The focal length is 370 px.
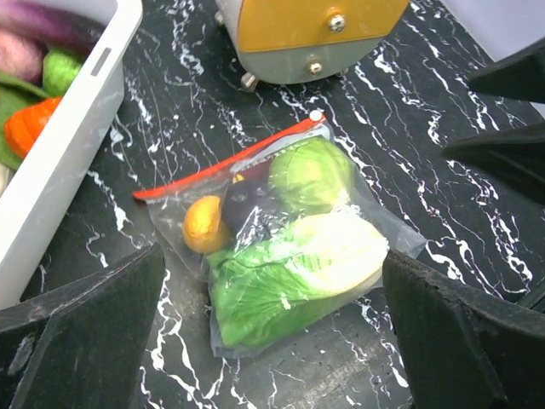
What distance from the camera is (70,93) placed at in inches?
12.18

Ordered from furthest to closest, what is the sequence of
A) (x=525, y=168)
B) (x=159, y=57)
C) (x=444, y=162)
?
(x=444, y=162)
(x=159, y=57)
(x=525, y=168)

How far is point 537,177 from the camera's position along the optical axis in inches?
9.46

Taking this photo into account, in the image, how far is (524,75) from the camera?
0.920ft

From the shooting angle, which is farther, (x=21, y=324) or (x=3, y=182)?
(x=3, y=182)

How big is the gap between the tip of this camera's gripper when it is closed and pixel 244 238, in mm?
195

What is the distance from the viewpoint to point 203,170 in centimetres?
46.7

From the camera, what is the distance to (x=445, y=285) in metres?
0.101

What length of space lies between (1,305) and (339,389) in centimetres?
34.1

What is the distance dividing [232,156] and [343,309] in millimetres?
239

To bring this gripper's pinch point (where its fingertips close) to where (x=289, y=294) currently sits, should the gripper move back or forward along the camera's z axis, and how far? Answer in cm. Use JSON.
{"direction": "forward", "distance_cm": 17.3}

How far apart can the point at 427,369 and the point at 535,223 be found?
0.580 m

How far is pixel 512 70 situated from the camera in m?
0.283

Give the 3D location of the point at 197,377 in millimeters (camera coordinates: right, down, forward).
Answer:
(-76, 178, 376)

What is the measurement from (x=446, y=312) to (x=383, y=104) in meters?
0.544

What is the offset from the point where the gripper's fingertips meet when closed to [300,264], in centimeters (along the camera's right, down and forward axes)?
(2.5, 3.3, 17.9)

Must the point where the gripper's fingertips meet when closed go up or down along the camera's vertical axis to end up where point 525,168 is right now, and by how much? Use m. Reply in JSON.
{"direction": "up", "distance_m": 0.044}

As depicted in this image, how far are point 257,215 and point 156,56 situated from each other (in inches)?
12.45

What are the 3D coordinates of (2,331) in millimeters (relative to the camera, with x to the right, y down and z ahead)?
(-50, 23, 68)

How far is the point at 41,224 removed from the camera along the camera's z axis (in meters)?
0.339

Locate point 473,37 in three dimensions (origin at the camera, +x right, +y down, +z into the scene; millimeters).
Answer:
(393, -327, 709)

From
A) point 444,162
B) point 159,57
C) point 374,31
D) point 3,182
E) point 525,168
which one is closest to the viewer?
point 525,168

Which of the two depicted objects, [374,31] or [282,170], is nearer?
[282,170]

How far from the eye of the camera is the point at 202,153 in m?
0.479

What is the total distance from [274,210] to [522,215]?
431 millimetres

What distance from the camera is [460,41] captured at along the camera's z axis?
693mm

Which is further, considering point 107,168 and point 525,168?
point 107,168
